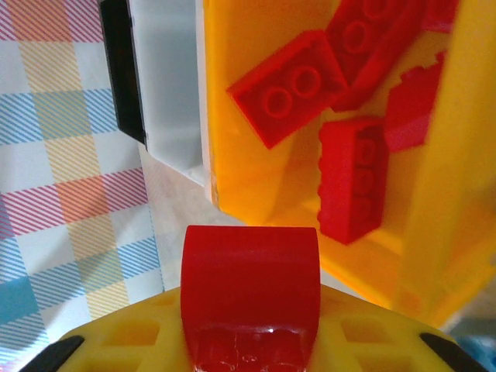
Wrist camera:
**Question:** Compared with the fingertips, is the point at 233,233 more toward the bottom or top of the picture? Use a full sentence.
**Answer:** The point at 233,233 is nearer the top of the picture than the fingertips.

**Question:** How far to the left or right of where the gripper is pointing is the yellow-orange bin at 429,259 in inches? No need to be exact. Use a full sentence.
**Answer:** The horizontal offset in the image from the tool tip to the yellow-orange bin at 429,259 is 2 in right.

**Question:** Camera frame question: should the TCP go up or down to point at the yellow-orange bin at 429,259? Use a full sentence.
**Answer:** To point right at the yellow-orange bin at 429,259, the image-frame shift for the gripper is up.

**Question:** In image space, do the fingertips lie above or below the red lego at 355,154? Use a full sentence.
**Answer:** The fingertips appear below the red lego at 355,154 in the photo.

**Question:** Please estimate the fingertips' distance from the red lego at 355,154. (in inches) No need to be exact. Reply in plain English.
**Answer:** Distance from the fingertips to the red lego at 355,154: 4 in.

